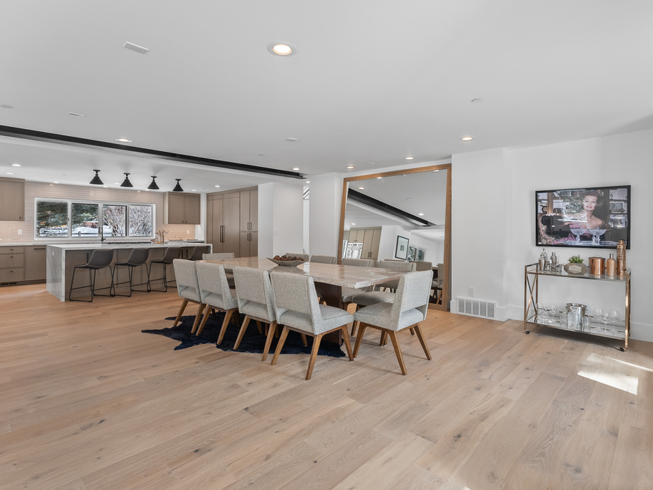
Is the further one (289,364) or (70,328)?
(70,328)

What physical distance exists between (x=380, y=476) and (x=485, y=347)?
2379 mm

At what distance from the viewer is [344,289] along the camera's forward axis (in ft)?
12.2

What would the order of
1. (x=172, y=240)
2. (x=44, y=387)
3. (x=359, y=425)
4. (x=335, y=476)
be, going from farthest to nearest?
(x=172, y=240), (x=44, y=387), (x=359, y=425), (x=335, y=476)

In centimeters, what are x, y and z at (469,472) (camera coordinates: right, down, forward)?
(71, 113, 175)

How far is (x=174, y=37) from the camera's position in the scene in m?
2.19

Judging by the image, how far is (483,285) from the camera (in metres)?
4.95

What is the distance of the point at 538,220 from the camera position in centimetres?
460

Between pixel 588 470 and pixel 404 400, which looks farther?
pixel 404 400

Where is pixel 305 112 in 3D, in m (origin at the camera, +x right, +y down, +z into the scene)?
(-0.21, -1.31, 3.53)

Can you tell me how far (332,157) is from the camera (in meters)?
5.52

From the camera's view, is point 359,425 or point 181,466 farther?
point 359,425

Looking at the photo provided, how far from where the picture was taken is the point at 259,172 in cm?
679

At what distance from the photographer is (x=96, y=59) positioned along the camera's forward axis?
2.50 meters

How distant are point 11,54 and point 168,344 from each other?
8.80 ft

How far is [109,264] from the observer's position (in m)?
6.39

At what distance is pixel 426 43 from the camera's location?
2187mm

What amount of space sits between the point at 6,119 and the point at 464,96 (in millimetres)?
4601

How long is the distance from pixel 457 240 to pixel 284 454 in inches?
163

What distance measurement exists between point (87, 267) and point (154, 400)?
176 inches

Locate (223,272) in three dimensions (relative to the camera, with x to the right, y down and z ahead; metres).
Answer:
(-1.01, 0.27, 3.58)

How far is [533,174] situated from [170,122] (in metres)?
4.53

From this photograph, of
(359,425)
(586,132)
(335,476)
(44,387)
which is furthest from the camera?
(586,132)
